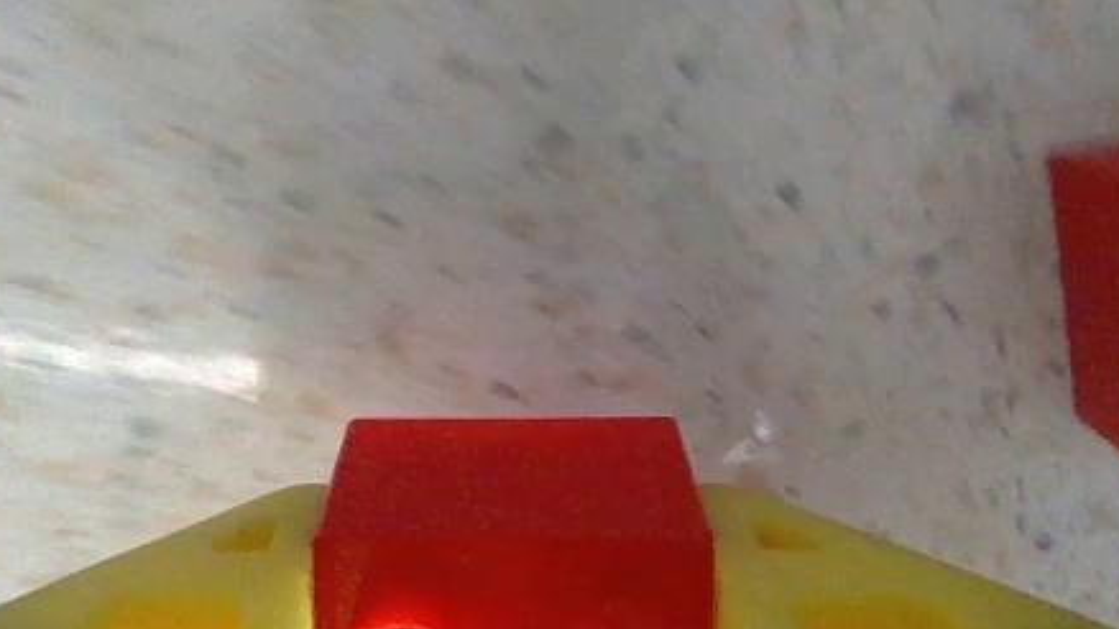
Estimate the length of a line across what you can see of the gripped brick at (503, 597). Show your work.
True size ≈ 2.9 cm
Endpoints: (315, 597), (714, 597)
Size in the image = 714 - 315 = 399 px
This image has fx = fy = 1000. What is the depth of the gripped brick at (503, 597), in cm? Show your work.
Depth = focal length × true size / size in the image = 1000 × 2.9 / 399 = 7.3 cm
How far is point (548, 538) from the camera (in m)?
0.072
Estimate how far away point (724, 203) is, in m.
0.107
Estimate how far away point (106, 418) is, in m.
0.112
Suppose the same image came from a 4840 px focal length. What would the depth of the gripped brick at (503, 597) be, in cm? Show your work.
Depth = focal length × true size / size in the image = 4840 × 2.9 / 399 = 35.2 cm
